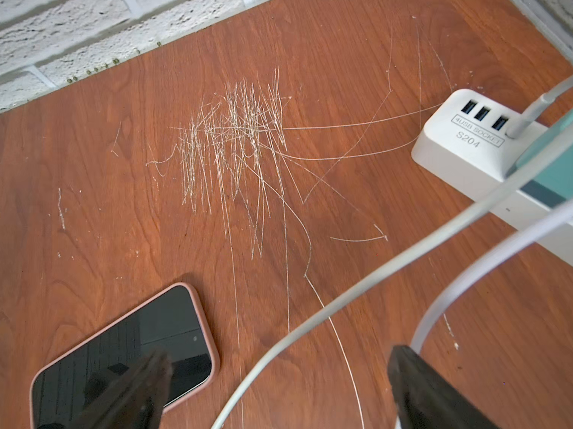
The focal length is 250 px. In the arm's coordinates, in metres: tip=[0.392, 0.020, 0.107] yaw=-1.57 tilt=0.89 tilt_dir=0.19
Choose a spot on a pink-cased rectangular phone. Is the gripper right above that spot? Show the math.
Pink-cased rectangular phone: at (204, 384)
Going straight down, the gripper lands at: (311, 350)
Gap right in the picture ≈ -0.078 m
Gap up in the picture ≈ -0.022 m
Picture right, in the arm's axes = (cos(yaw), sin(yaw)) = (cos(-1.57), sin(-1.57)) = (0.001, -1.000)
Picture up, in the arm's axes = (-sin(yaw), cos(yaw)) = (1.000, 0.001)
Move = gap right · picture right + gap up · picture up = -0.078 · (0.001, -1.000) + (-0.022) · (1.000, 0.001) = (-0.022, 0.078) m
New position = tip + move = (0.392, 0.020) + (-0.022, 0.078) = (0.370, 0.098) m
Distance to move = √((-0.022)² + 0.078²) = 0.081 m
Lined up (within 0.02 m)? 0.081 ≥ 0.02, so no
